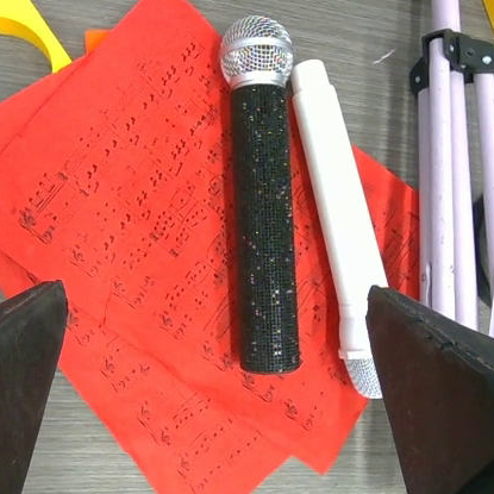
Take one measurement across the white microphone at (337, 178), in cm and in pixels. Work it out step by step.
Actual span ≈ 23.1 cm
Endpoints: (315, 60), (378, 398)
Apparent span = sqrt((378 - 315)^2 + (398 - 60)^2) = 344 px
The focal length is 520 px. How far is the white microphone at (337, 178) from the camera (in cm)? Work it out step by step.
Distance from the camera = focal length * actual span / apparent span = 520 * 23.1 / 344 = 34.9 cm
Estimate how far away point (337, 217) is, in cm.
34.5
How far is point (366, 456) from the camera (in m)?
0.361
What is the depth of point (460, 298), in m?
0.326
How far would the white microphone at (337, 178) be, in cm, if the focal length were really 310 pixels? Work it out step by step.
Distance from the camera = focal length * actual span / apparent span = 310 * 23.1 / 344 = 20.8 cm
